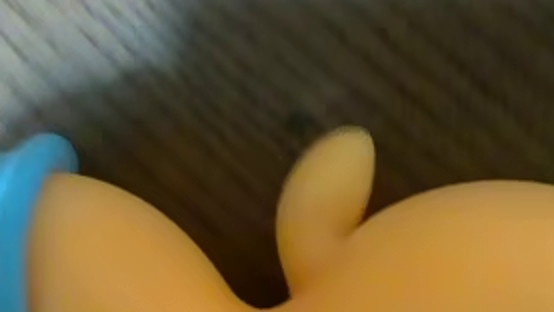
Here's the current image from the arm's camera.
**Question:** What distance separates the surface at column 485, row 163 from the camera? Report lengths in cm. Return JSON.
**Answer:** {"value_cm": 9.5}

**Question:** Estimate depth: the surface at column 541, row 249. Report lengths in cm. Return JSON.
**Answer:** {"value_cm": 7.9}

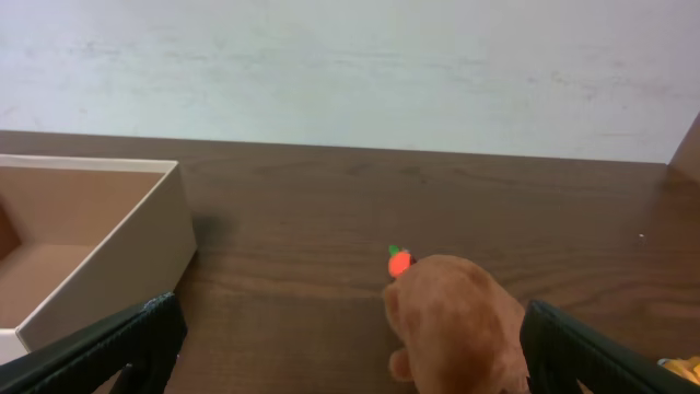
**Question:** What distance separates the surface at column 653, row 188 from the camera? Report lengths in cm. Return JSON.
**Answer:** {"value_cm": 53.2}

**Question:** Estimate depth: the surface at column 295, row 327. Report lengths in cm. Return JSON.
**Answer:** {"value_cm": 29.0}

